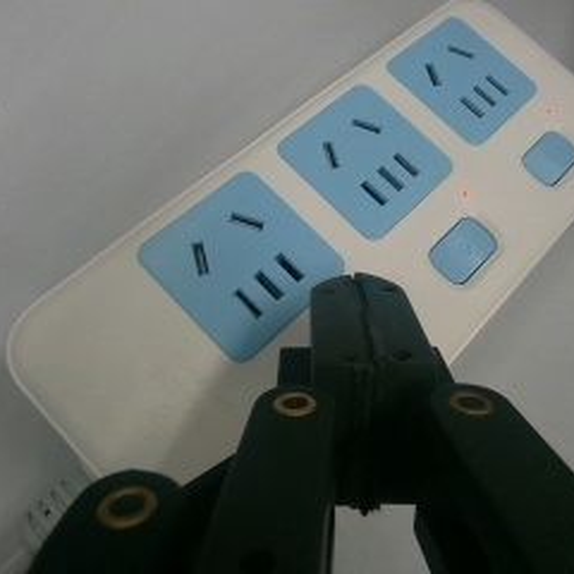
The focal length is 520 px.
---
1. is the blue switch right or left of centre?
right
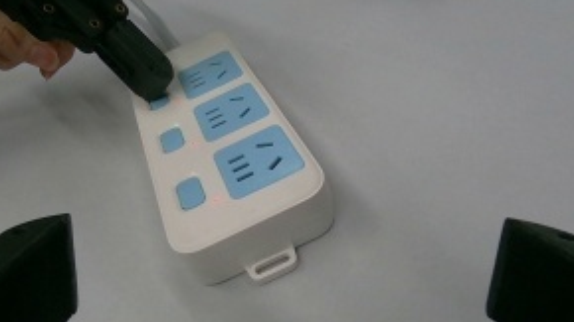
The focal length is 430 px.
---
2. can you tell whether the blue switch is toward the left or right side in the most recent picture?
left
